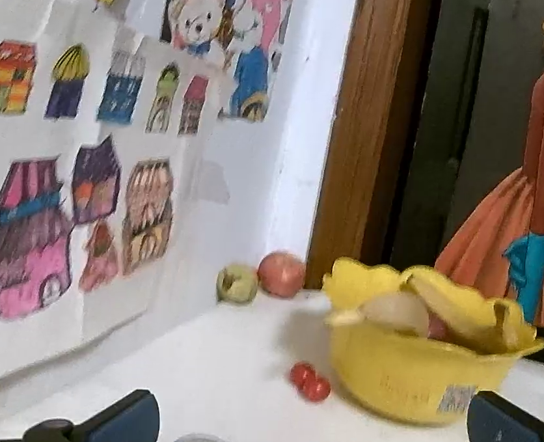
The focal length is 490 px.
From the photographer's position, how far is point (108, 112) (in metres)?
0.362

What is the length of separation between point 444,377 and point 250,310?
0.308m

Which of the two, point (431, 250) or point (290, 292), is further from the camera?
point (431, 250)

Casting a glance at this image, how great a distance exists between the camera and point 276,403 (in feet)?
1.326

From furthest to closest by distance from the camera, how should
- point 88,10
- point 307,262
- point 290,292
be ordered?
point 307,262, point 290,292, point 88,10

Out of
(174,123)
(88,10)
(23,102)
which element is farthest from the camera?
(174,123)

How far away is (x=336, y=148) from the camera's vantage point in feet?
2.275

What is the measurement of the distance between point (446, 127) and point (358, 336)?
2.015 ft

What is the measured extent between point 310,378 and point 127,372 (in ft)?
0.551

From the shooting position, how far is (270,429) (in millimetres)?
363

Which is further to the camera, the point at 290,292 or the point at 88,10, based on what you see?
the point at 290,292

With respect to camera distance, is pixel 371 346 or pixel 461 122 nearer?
pixel 371 346

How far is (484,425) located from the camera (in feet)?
0.387

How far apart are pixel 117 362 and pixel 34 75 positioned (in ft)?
0.877

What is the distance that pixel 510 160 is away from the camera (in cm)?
89.9

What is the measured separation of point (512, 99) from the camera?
87.2 centimetres

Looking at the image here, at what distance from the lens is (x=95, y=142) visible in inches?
13.94

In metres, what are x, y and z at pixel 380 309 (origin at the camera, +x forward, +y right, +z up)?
(0.344, 0.079, -0.064)

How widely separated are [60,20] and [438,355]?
365 millimetres

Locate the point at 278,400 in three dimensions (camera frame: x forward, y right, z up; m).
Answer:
(0.411, 0.005, -0.160)

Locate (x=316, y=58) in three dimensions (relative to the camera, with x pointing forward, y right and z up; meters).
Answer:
(0.693, 0.063, 0.243)

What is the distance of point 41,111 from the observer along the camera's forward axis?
29.8cm

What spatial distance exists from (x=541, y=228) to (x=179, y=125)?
0.837m
